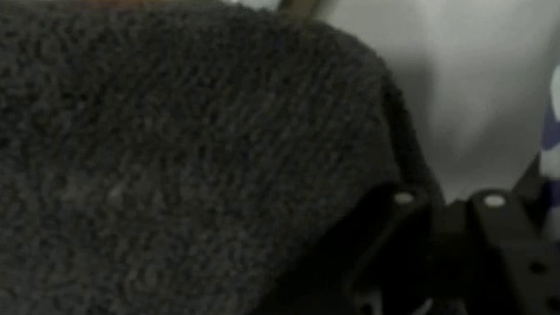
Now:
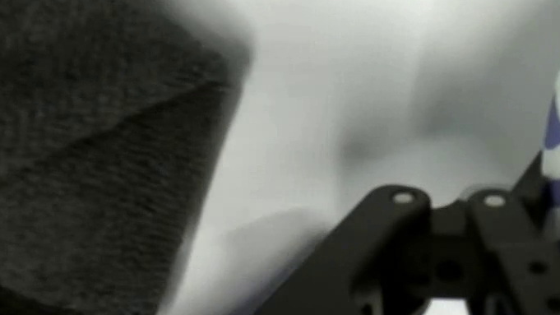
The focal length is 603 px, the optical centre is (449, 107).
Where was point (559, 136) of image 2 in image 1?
moved
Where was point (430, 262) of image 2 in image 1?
on the gripper
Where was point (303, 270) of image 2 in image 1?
on the gripper
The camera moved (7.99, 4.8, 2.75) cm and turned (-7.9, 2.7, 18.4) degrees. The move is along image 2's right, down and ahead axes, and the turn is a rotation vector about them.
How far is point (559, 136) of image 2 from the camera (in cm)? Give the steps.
In image 1: it moved, so can't triangulate
Depth by eye ≈ 13.4 cm
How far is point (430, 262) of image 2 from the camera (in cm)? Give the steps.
In image 1: it moves with the camera, so can't triangulate
Depth by eye ≈ 10.5 cm
